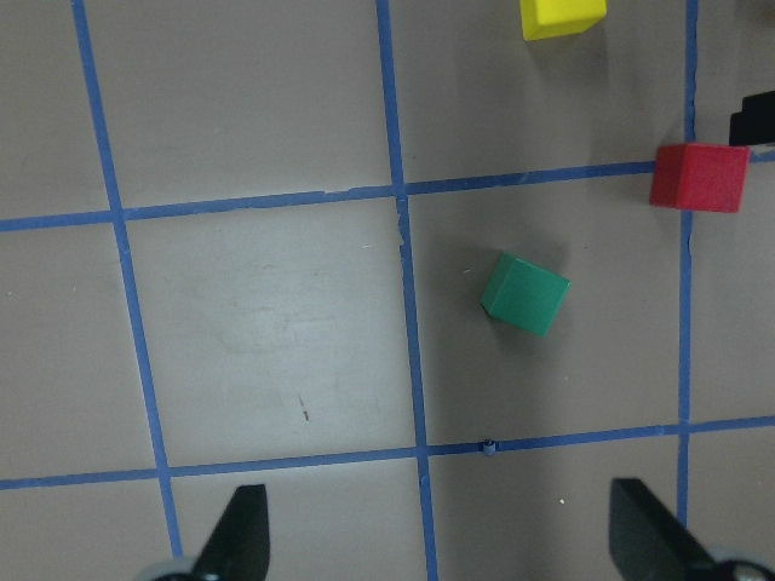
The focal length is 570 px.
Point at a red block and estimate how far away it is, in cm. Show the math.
Pixel: (698, 176)
Edge pixels: (697, 209), (702, 144)
Size in pixels = sqrt((702 - 697)**2 + (209 - 144)**2) = 65 px
True size ~ 4.7 cm
Distance = focal length * true size / size in pixels = 570 * 4.7 / 65 = 41.2 cm
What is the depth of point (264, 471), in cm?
52.4
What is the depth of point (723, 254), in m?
0.483
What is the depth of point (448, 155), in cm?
46.2
